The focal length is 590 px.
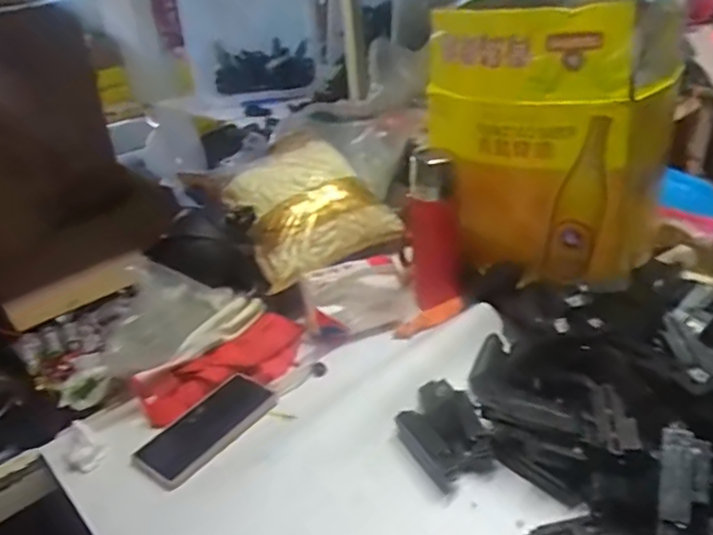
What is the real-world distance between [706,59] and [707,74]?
5.3 cm

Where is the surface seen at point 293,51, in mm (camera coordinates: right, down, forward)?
(-262, -899, 2454)

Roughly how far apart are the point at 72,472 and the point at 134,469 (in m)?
0.074

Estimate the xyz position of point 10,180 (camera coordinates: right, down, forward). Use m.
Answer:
(-0.459, -0.115, 0.780)

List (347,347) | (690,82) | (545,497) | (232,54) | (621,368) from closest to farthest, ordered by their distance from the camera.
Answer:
(545,497) < (621,368) < (347,347) < (690,82) < (232,54)

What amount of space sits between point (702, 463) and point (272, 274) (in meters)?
0.550

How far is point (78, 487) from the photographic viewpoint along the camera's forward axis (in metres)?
0.640

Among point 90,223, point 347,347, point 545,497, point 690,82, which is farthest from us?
point 690,82

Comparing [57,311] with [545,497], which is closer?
[545,497]

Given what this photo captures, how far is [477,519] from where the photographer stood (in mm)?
565

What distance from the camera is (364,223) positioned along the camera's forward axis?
2.908 ft

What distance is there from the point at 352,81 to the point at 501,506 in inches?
51.04

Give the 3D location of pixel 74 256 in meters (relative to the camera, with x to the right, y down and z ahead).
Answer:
(-0.470, -0.018, 0.984)

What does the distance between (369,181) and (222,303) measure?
31.2 centimetres

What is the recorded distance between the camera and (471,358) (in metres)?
0.736

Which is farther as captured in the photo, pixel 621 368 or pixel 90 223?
pixel 90 223

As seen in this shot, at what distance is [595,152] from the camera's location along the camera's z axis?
735 millimetres

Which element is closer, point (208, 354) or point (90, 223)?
point (208, 354)

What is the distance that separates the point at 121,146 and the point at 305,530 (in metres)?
1.516

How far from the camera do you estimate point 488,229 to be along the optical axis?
0.873m

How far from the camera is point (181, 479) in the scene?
632 millimetres

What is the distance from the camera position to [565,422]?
583mm

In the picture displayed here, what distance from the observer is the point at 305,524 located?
0.570m
